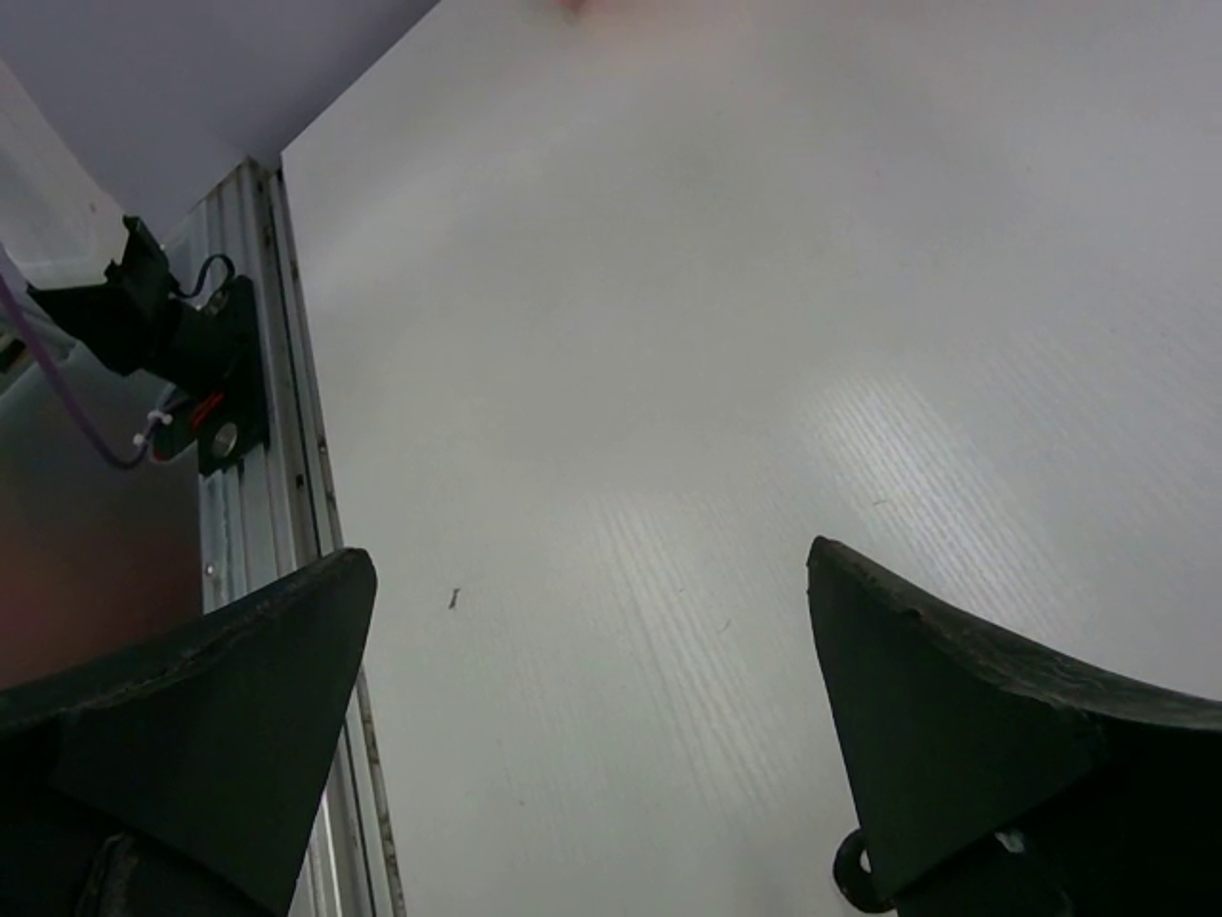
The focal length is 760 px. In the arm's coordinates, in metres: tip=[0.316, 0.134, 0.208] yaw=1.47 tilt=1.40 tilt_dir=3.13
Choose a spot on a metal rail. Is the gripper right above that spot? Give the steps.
Metal rail: pixel (287, 478)
Where the gripper would land: (828, 714)
Error right in the picture ≈ -0.357 m
Error up in the picture ≈ 0.196 m
Picture right, in the arm's axes = (cos(yaw), sin(yaw)) = (cos(1.47), sin(1.47)) = (0.101, 0.995)
Picture up, in the arm's axes = (-sin(yaw), cos(yaw)) = (-0.995, 0.101)
Move = error right × picture right + error up × picture up = -0.357 × (0.101, 0.995) + 0.196 × (-0.995, 0.101) = (-0.231, -0.335) m
Target = tip + move = (0.316, 0.134) + (-0.231, -0.335) = (0.085, -0.201) m
Length of the move = √((-0.231)² + (-0.335)²) = 0.407 m
Lined up (within 0.02 m)? 0.407 ≥ 0.02, so no
